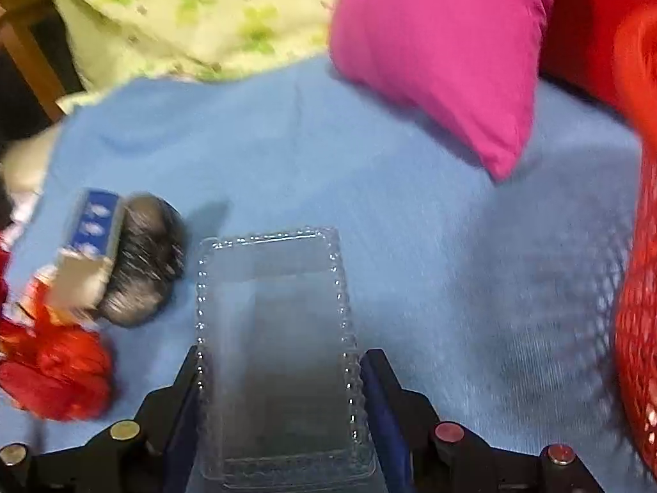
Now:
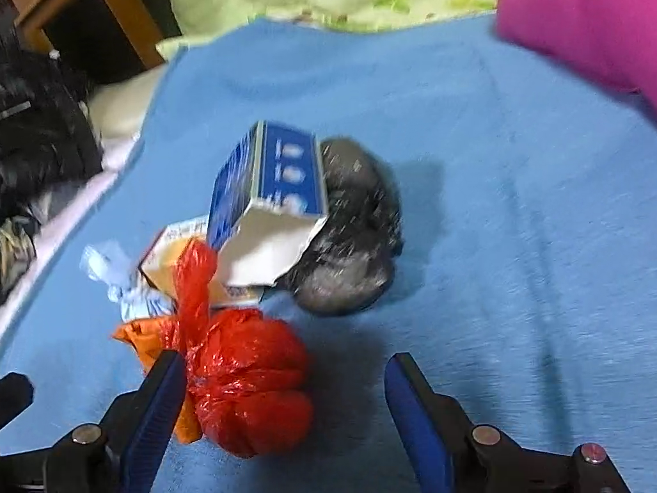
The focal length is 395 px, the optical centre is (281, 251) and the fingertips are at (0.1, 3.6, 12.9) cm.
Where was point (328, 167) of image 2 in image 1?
[127, 219]
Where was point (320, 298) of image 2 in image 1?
[116, 314]
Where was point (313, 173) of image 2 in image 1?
[110, 226]
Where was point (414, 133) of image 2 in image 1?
[221, 177]
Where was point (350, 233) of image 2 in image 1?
[136, 267]
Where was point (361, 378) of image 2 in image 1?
[144, 369]
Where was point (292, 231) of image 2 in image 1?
[94, 270]
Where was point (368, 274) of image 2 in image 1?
[143, 295]
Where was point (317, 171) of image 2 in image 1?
[113, 224]
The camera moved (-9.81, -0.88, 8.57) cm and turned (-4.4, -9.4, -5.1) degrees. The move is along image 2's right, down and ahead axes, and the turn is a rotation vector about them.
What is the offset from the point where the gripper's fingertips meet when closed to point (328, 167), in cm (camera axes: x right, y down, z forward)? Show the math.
Same point in image 1: (127, 219)
Lens distortion: too large to triangulate
Depth ≈ 22.8 cm
Right of the camera ≈ 2.7 cm
Down from the camera ≈ -5.0 cm
Offset = (right, down, depth) − fingertips = (2.7, -5.0, 22.8) − (0.1, 3.6, 12.9) = (2.6, -8.6, 9.9) cm
Between the fingers? no
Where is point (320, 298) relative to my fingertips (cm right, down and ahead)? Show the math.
Same point in image 1: (116, 314)
Lens distortion: too large to triangulate
Depth ≈ 20.6 cm
Right of the camera = (x − centre x) × depth / focal length = (320 − 281) × 20.6 / 395 = 2.0 cm
Down from the camera = (y − centre y) × depth / focal length = (298 − 251) × 20.6 / 395 = 2.5 cm
Offset = (right, down, depth) − fingertips = (2.0, 2.5, 20.6) − (0.1, 3.6, 12.9) = (1.9, -1.1, 7.7) cm
Between the fingers? no
